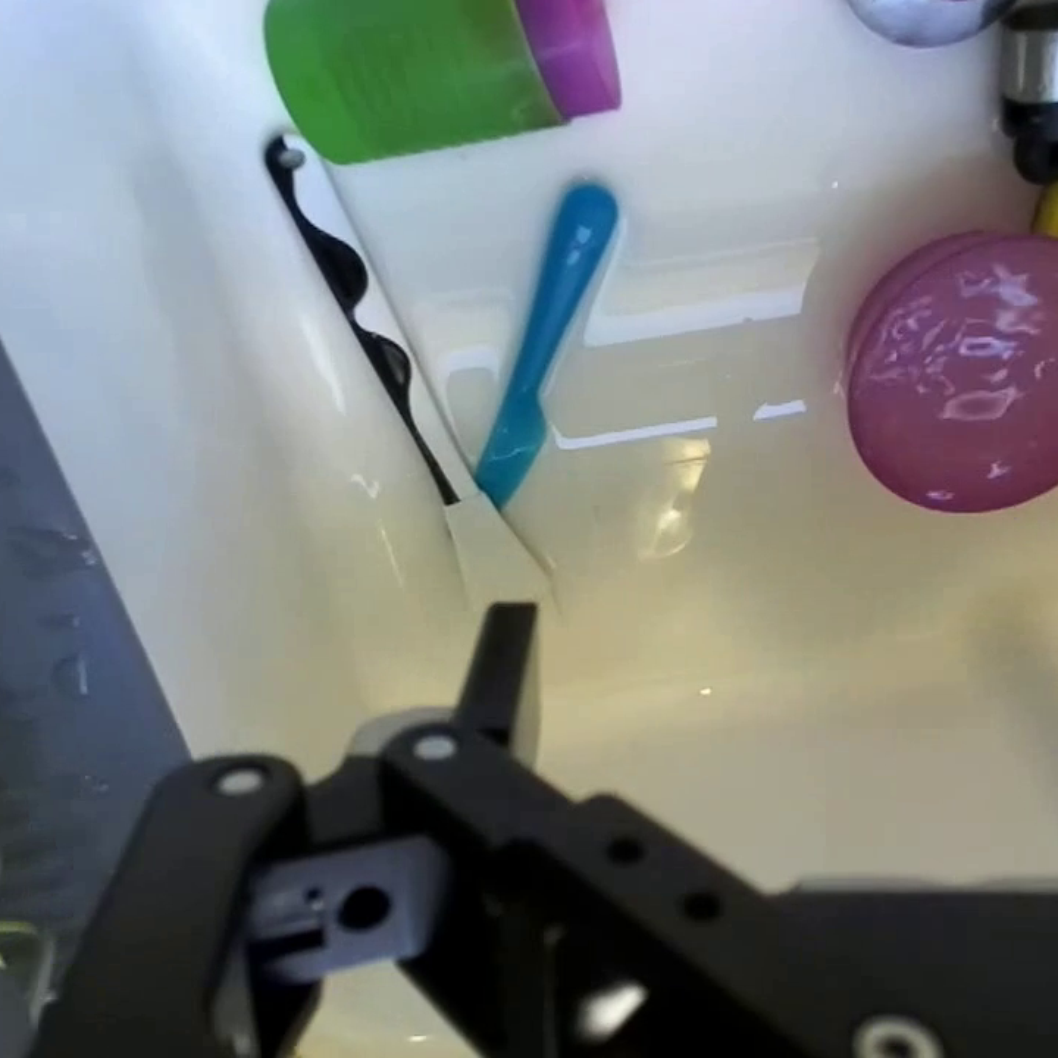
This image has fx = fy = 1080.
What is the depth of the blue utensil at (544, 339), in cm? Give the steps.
True span ≈ 14.6 cm
Edges: (491, 499), (598, 182)
Span in pixels = √((598 − 491)² + (499 − 182)²) = 335 px
Distance from the camera = focal length × true span ÷ span in pixels = 1080 × 14.6 ÷ 335 = 47.1 cm
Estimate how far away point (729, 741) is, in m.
0.555
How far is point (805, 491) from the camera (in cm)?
50.1
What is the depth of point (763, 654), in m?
0.550
